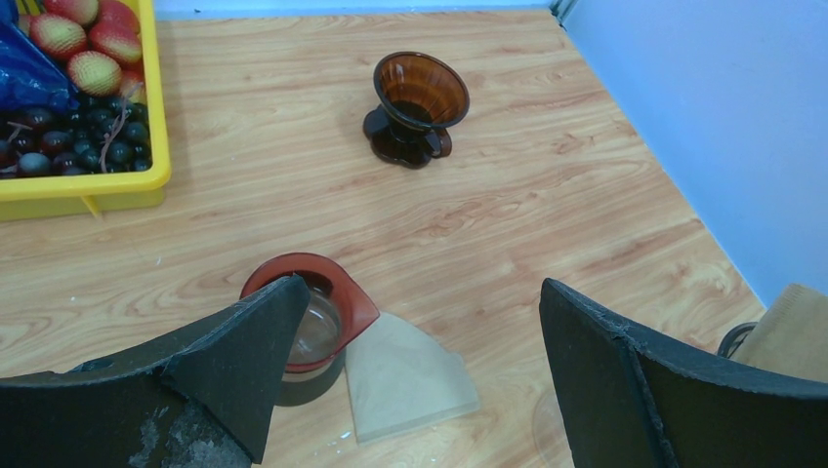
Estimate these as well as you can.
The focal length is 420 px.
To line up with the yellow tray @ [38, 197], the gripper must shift left.
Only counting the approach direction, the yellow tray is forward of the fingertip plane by 5 inches.
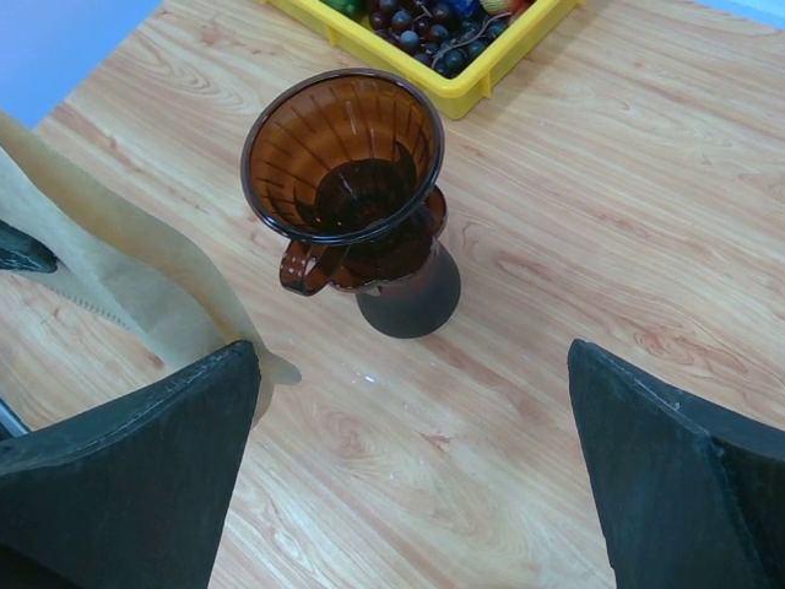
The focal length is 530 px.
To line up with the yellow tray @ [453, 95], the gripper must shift right.
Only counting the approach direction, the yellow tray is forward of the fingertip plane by 14 inches.
